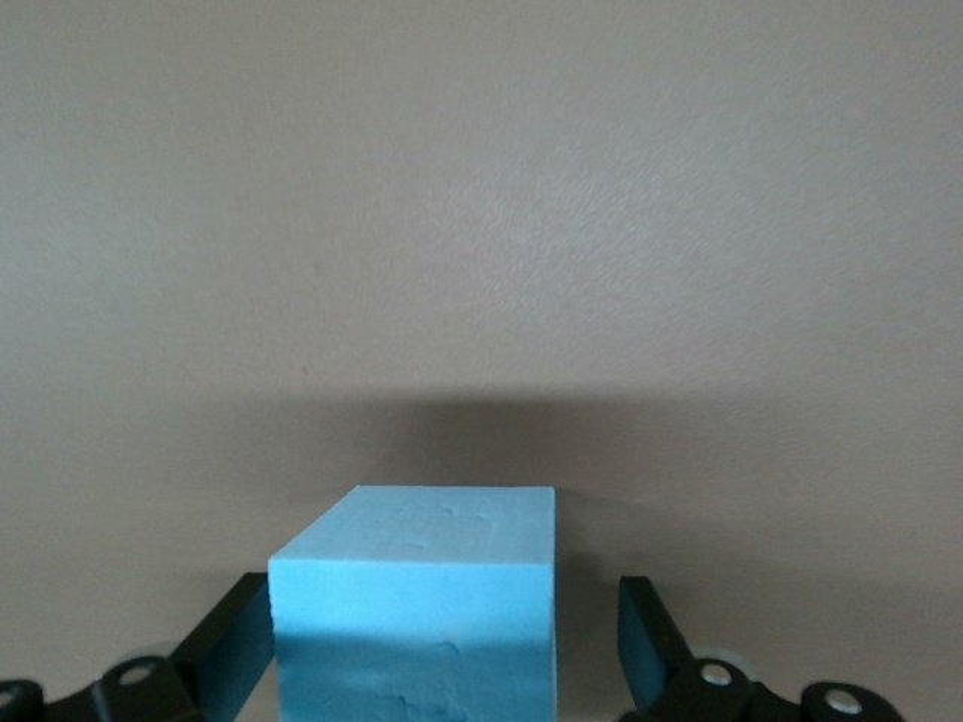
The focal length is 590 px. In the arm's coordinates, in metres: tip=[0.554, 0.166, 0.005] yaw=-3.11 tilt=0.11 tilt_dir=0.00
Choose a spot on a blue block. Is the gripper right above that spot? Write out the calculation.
Blue block: pixel (414, 602)
Spot straight below the gripper: (449, 587)
Gap right in the picture ≈ 0.002 m
Gap up in the picture ≈ 0.020 m (as if seen from straight overhead; perspective puts the point's pixel below the landing spot)
Picture right, in the arm's axes = (cos(yaw), sin(yaw)) = (cos(-3.11), sin(-3.11)) = (-1.000, -0.032)
Picture up, in the arm's axes = (-sin(yaw), cos(yaw)) = (0.032, -1.000)
Move = gap right * picture right + gap up * picture up = 0.002 * (-1.000, -0.032) + 0.020 * (0.032, -1.000) = (-0.001, -0.020) m
Target = tip + move = (0.554, 0.166) + (-0.001, -0.020) = (0.553, 0.146) m
Distance to move = sqrt((-0.001)^2 + (-0.020)^2) = 0.02002 m
Lined up (within 0.02 m)? 0.02002 >= 0.02, so no
